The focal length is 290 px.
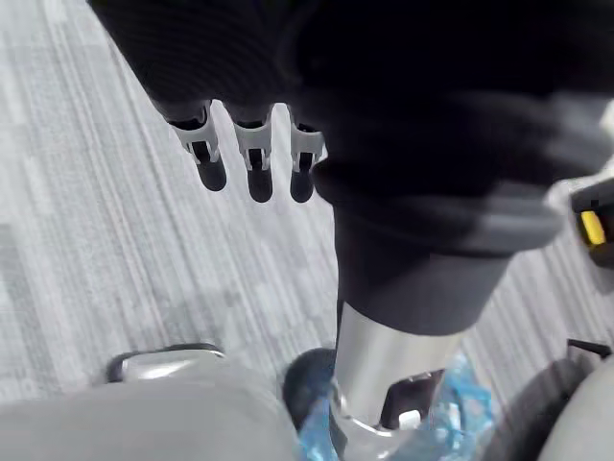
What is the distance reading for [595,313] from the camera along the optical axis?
1038 millimetres

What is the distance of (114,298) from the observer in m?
0.50

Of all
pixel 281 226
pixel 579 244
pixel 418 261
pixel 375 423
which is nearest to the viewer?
pixel 418 261

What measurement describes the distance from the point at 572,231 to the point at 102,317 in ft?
4.88

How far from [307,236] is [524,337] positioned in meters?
0.75

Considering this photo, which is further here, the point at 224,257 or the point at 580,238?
the point at 580,238

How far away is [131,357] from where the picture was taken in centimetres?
48.6

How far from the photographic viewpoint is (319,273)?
649 millimetres

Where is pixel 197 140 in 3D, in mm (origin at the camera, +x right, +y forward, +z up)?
(-55, 136, 47)

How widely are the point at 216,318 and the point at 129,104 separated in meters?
0.46

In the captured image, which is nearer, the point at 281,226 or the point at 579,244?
the point at 281,226

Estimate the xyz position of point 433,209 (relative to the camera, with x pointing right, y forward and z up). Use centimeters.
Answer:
(2.4, 5.7, 0.6)

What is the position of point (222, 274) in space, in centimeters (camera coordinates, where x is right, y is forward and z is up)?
(-18.1, 57.0, -6.7)

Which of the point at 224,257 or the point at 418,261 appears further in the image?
the point at 224,257

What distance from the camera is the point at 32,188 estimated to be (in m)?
0.48

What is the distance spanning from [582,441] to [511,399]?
0.840ft

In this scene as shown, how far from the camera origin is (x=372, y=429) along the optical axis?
110 millimetres

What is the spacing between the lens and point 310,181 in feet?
0.49

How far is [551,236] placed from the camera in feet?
0.22

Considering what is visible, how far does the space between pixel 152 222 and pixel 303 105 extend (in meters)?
0.57

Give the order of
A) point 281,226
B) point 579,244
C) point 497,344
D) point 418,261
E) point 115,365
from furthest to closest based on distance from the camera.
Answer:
point 579,244 → point 497,344 → point 281,226 → point 115,365 → point 418,261

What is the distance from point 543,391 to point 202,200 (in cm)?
108.4

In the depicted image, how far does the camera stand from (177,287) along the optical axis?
0.54 metres
